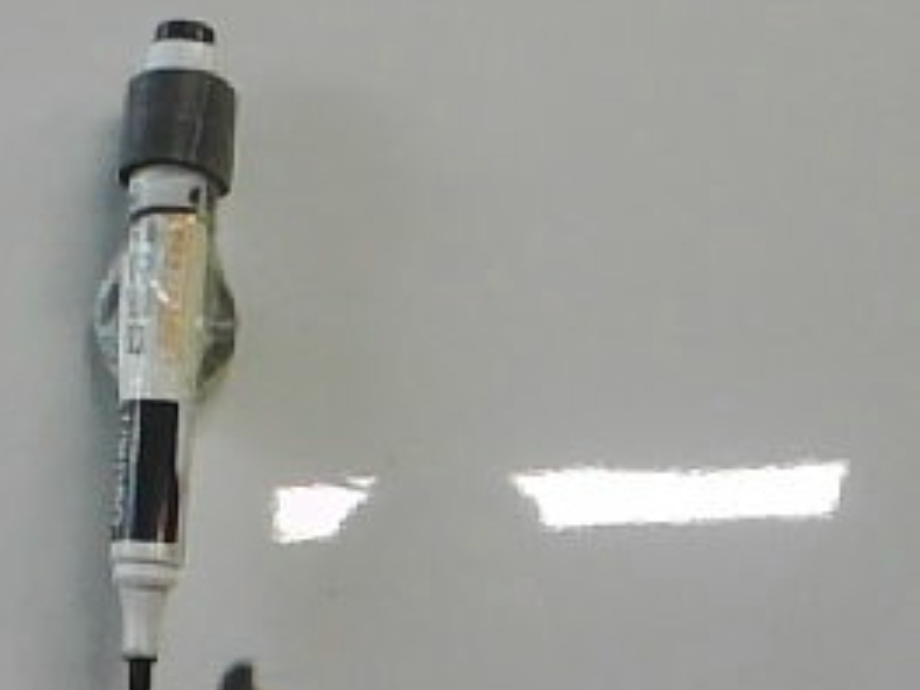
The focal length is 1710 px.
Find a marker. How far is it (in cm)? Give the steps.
Location: (180, 127)
Opposite edges: (168, 594), (177, 23)
Span in the image = √((177 - 168)² + (594 - 23)²) = 571 px
Real span ≈ 11.6 cm
Depth = focal length · real span / span in the image = 1710 · 11.6 / 571 = 34.7 cm
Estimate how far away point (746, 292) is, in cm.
37.3
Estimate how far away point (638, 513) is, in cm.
36.6
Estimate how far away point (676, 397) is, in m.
0.37
